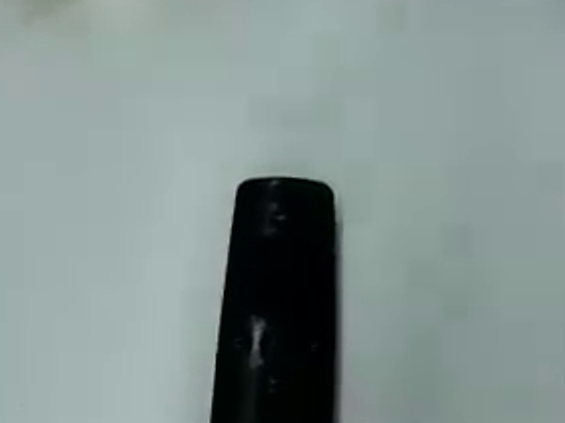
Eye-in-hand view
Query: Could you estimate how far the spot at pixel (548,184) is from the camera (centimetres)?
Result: 19.0
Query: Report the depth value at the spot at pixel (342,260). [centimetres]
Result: 15.8
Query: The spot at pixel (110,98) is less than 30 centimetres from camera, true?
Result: Yes
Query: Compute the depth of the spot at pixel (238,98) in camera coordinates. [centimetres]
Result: 21.2
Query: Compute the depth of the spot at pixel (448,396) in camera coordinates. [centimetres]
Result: 12.8
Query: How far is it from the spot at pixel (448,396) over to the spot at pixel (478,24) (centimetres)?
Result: 28.4
